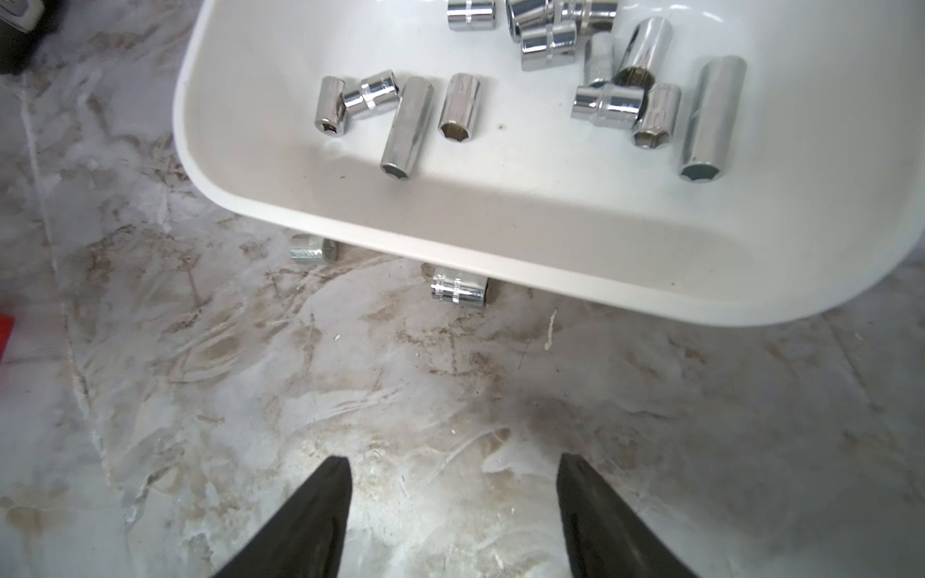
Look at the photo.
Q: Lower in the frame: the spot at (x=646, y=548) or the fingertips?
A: the spot at (x=646, y=548)
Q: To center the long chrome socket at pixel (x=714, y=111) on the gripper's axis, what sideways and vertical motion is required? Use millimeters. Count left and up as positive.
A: (-109, 89)
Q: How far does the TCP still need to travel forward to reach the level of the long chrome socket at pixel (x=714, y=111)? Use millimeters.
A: 93
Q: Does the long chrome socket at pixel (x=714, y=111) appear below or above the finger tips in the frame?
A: above
